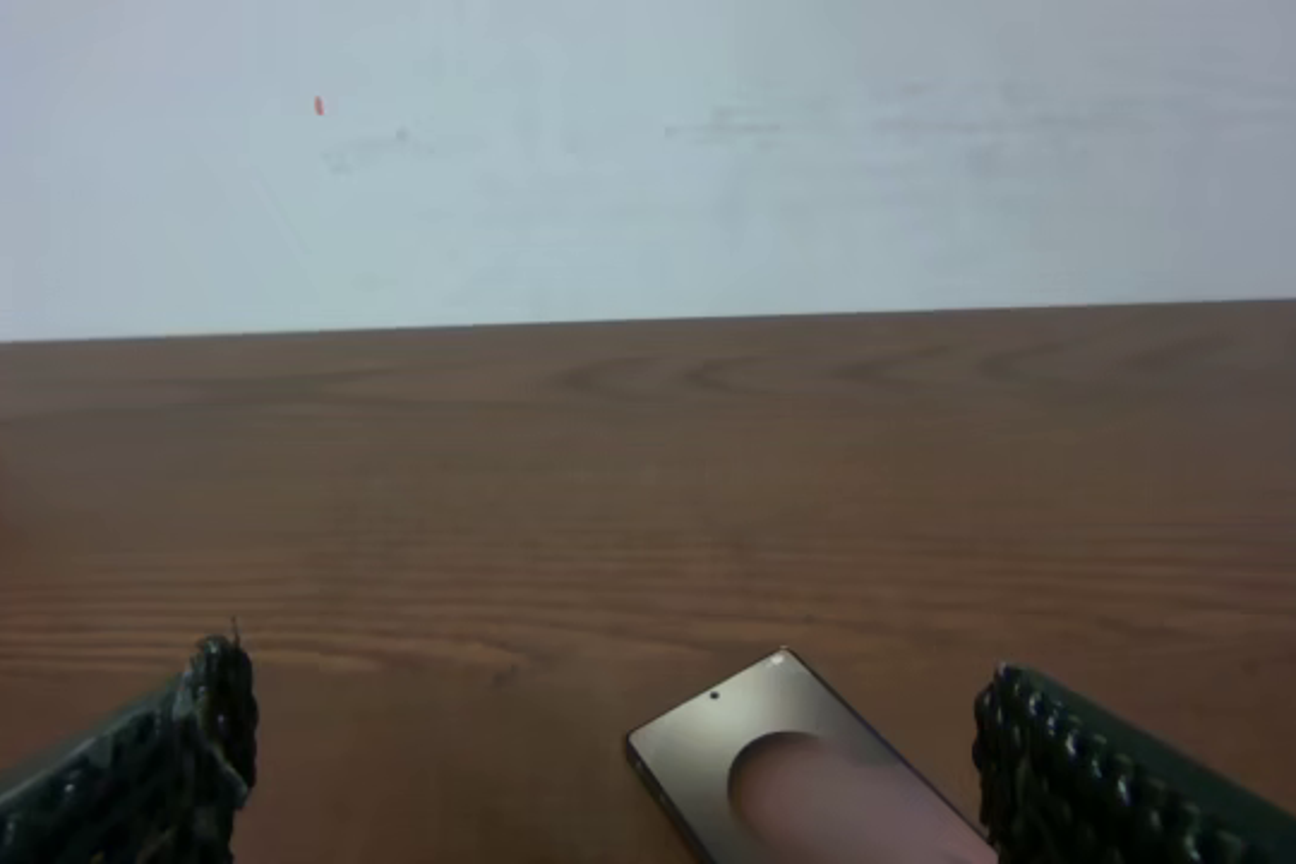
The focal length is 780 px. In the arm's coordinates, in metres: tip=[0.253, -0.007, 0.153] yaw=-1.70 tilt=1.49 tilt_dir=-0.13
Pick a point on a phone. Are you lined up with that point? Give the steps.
Phone: at (783, 788)
Going straight down, the gripper lands: below the image
Error right in the image: about 0.048 m
Error up in the image: about 0.098 m
Image right, in the arm's axes = (cos(yaw), sin(yaw)) = (cos(-1.70), sin(-1.70)) = (-0.129, -0.992)
Image up, in the arm's axes = (-sin(yaw), cos(yaw)) = (0.992, -0.129)
Move = error right * image right + error up * image up = 0.048 * (-0.129, -0.992) + 0.098 * (0.992, -0.129) = (0.091, -0.060) m
Target = tip + move = (0.253, -0.007) + (0.091, -0.060) = (0.344, -0.067) m
Length of the move = sqrt(0.091^2 + (-0.060)^2) = 0.109 m
Lined up (within 0.02 m)? 0.109 >= 0.02, so no
